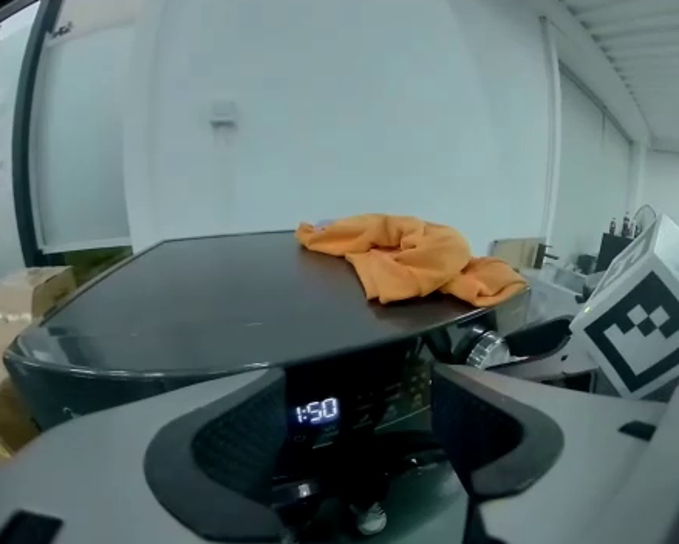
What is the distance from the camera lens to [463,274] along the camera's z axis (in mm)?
247

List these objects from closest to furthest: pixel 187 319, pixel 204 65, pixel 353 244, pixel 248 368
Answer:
pixel 248 368 → pixel 187 319 → pixel 353 244 → pixel 204 65

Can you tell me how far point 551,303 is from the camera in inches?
40.61

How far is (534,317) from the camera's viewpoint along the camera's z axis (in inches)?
44.31

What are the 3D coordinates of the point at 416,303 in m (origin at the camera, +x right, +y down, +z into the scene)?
(0.075, 0.032, 0.221)

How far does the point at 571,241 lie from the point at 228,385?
3.11m

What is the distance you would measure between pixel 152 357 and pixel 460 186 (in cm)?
125.9

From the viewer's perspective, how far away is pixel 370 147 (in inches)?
34.10

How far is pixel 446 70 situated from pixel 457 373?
4.312ft

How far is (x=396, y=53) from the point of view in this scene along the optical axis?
740 millimetres

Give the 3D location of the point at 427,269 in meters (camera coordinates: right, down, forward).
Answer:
(0.085, -0.002, 0.215)

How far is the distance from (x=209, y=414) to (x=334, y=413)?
142 mm

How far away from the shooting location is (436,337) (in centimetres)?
18.9

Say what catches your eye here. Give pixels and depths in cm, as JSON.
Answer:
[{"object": "small digital display", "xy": [314, 411], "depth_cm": 16.7}]

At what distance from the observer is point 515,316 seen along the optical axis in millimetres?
235

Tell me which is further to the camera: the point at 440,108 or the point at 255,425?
the point at 440,108

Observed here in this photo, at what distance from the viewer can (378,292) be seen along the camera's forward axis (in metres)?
0.22

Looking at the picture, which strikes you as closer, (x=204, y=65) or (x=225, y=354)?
(x=225, y=354)
